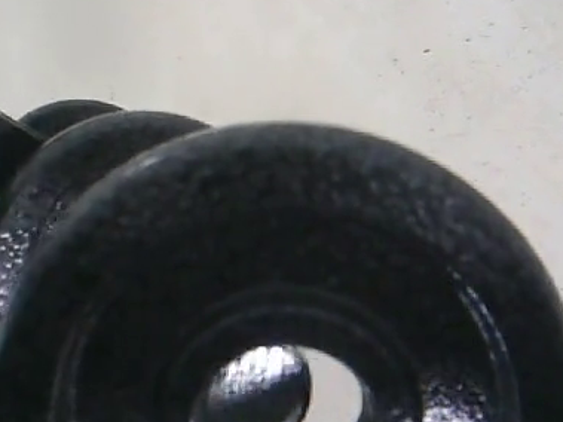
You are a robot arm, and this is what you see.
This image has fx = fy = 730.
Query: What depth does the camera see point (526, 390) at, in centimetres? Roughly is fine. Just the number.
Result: 9
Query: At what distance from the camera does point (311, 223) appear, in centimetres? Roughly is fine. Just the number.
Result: 9
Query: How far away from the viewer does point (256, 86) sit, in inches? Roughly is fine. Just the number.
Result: 18
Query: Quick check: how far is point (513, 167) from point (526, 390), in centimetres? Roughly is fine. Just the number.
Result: 26
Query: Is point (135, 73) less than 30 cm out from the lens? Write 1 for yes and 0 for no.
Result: 0
